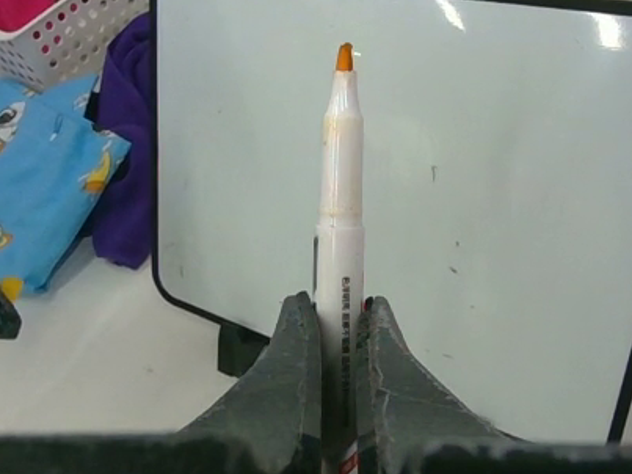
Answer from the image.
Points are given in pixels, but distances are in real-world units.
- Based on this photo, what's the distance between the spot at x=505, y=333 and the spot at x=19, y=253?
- It comes to 37.2 cm.
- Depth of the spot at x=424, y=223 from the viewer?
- Around 32.7 cm.
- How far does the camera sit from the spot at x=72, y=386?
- Maybe 45.1 cm.
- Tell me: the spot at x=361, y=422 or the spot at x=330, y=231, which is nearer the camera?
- The spot at x=361, y=422 is closer to the camera.
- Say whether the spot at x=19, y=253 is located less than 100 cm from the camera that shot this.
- yes
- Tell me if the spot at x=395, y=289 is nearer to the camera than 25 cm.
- no
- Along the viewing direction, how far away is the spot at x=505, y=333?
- I'd estimate 31.7 cm.
